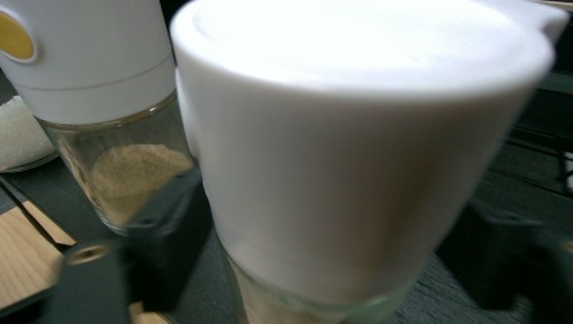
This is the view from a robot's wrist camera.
am i right that the spot at (52, 169) is further from camera than the spot at (39, 263)
A: No B: Yes
Answer: A
Judging from the image, how far is the spot at (42, 267) from the spot at (29, 266), in m?
Answer: 0.017 m
Is the spot at (29, 266) at a shallower depth than the spot at (49, 189)?
A: Yes B: No
Answer: B
Give the depth of the spot at (29, 277) relative to the camera.
A: 0.331 m B: 0.196 m
Answer: A
How far into the scene is the spot at (42, 267), counting from the camera?
A: 0.339 m B: 0.716 m C: 1.514 m D: 3.200 m
Answer: A
